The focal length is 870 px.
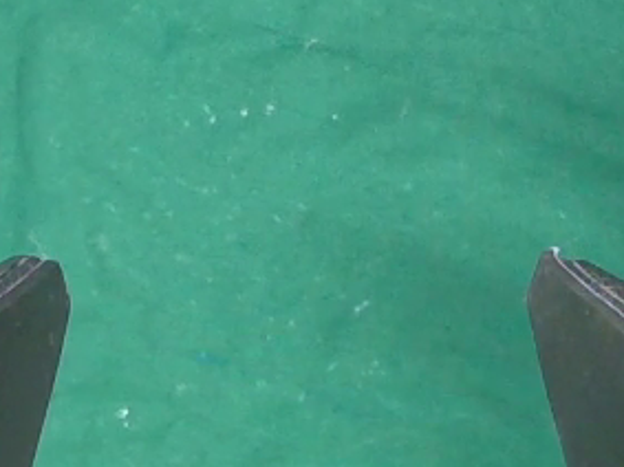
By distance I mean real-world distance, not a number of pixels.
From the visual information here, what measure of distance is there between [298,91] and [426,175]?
0.047 m

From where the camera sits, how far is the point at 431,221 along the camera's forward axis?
26.1 cm

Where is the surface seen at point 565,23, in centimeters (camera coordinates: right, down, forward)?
(7.0, -5.9, 23.8)

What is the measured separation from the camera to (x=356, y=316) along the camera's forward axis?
27.4 centimetres

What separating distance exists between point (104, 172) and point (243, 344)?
75 mm

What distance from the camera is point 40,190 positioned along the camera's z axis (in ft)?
1.005

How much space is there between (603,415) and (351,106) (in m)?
0.159

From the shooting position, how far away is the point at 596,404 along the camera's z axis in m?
0.121

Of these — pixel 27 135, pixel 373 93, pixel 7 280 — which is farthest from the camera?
pixel 27 135

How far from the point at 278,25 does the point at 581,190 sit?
10.3 centimetres

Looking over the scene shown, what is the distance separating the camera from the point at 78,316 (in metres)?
0.310

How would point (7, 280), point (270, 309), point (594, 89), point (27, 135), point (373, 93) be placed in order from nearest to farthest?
point (7, 280)
point (594, 89)
point (373, 93)
point (270, 309)
point (27, 135)

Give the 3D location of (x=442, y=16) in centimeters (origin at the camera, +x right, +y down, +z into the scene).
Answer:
(3.8, -6.3, 24.9)

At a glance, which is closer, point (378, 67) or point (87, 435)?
point (378, 67)

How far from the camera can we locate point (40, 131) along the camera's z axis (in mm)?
302

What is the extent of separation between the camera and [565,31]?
0.782ft

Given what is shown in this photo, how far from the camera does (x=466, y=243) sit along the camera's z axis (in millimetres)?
259

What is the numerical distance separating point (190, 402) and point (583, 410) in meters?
0.193

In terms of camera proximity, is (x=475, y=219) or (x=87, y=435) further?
(x=87, y=435)

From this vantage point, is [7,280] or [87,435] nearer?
[7,280]

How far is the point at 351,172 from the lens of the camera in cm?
26.6

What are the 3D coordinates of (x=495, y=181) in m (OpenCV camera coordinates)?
(0.053, -0.015, 0.253)
